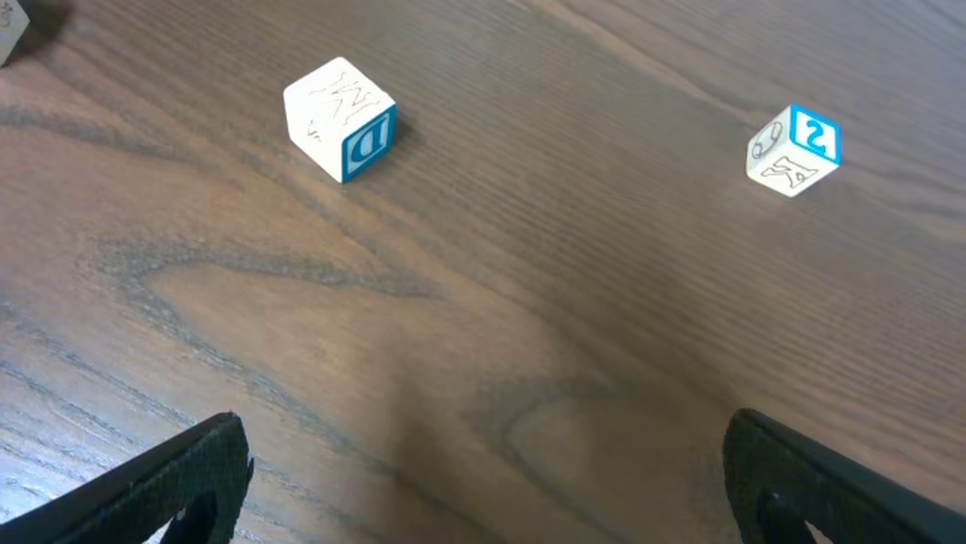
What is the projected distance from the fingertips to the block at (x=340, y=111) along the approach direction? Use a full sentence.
Counting only the direction the gripper points, the block at (x=340, y=111) is ahead of the jaw tips by 4.4 inches.

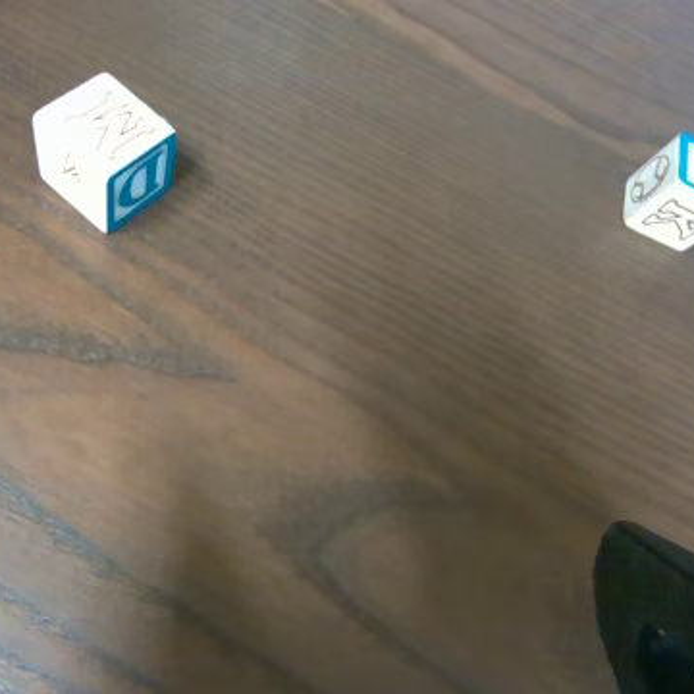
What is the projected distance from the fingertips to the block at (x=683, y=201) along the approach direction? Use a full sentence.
Counting only the direction the gripper points, the block at (x=683, y=201) is ahead of the jaw tips by 6.8 inches.

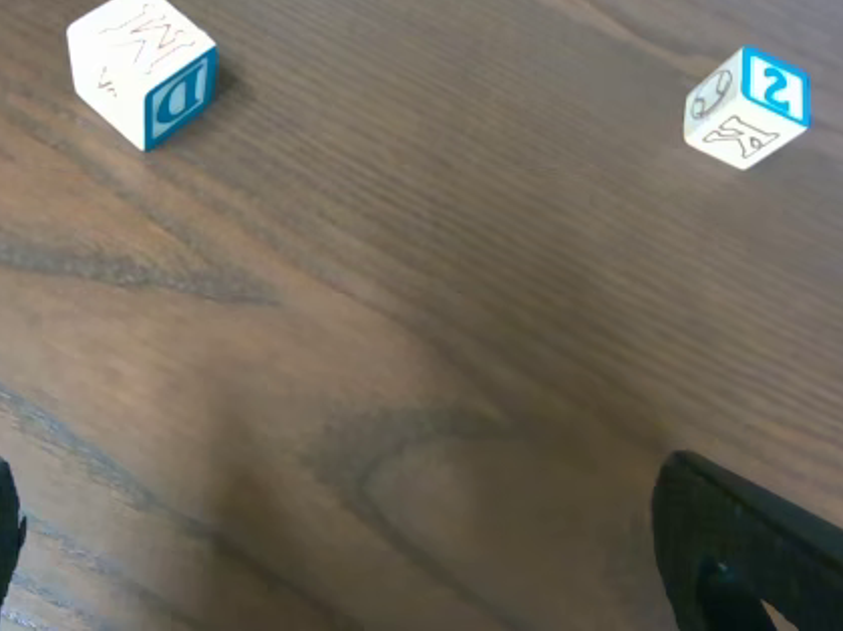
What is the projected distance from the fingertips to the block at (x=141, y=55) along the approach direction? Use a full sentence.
Counting only the direction the gripper points, the block at (x=141, y=55) is ahead of the jaw tips by 4.4 inches.

